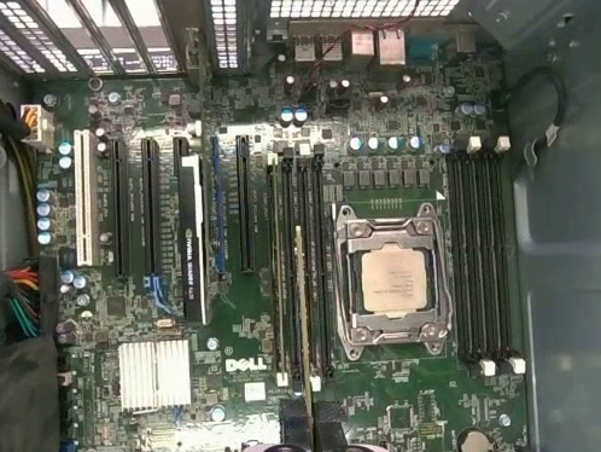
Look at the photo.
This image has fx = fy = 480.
The estimated depth of the spot at pixel (x=365, y=428) from the camera is three hundred sixteen millimetres.
From the spot at pixel (x=46, y=442) to the spot at pixel (x=365, y=428) it is one hundred ninety-five millimetres.
The segment joining the spot at pixel (x=540, y=289) and the spot at pixel (x=150, y=249) has a length of two hundred fifty-four millimetres.
